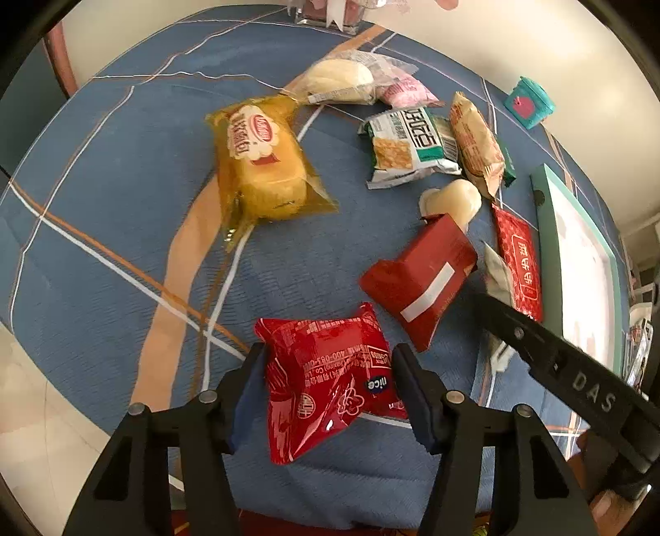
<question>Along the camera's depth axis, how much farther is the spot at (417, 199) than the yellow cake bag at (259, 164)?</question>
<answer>The depth of the spot at (417, 199) exceeds that of the yellow cake bag at (259, 164) by 6.4cm.</answer>
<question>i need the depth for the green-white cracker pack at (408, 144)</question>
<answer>Judging by eye, the green-white cracker pack at (408, 144) is 15.5cm from the camera.</answer>
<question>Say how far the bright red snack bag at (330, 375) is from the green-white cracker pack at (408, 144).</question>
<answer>The actual distance between the bright red snack bag at (330, 375) and the green-white cracker pack at (408, 144) is close to 15.8cm.</answer>
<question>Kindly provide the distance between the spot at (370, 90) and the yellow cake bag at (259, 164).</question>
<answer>The distance separating the spot at (370, 90) and the yellow cake bag at (259, 164) is roughly 12.2cm.</answer>
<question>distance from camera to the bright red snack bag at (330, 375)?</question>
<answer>Seen from the camera, the bright red snack bag at (330, 375) lies at a depth of 9.4cm.</answer>
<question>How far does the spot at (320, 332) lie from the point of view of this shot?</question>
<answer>Looking through the camera, the spot at (320, 332) is about 10.8cm away.</answer>
